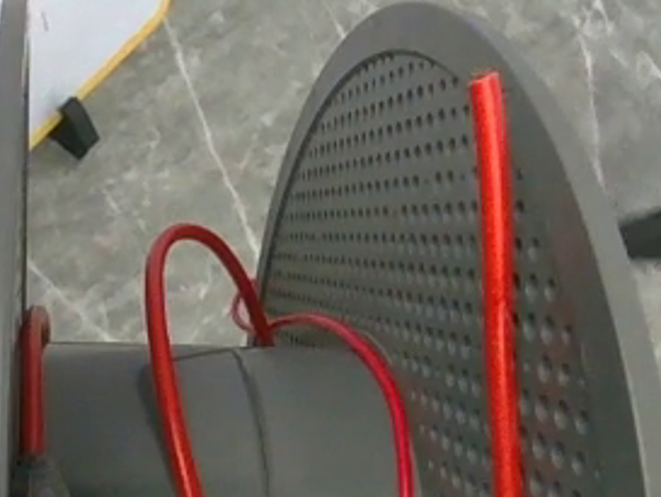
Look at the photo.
Depth comparison between the surface at 391,275 and the surface at 221,216: which is farther?
Answer: The surface at 221,216
0.36 m — is the surface at 349,253 closer than that to the camera?
Answer: Yep
camera to the surface at 657,158 distance pls
Answer: Roughly 0.784 m
Depth-wise, the surface at 405,444 or the surface at 550,13: which comes first?
Answer: The surface at 405,444
What's the depth of the surface at 485,115 in this frame?
Answer: Roughly 0.145 m
Can you estimate how far the surface at 405,444 is from the surface at 657,158?
Answer: Roughly 0.660 m
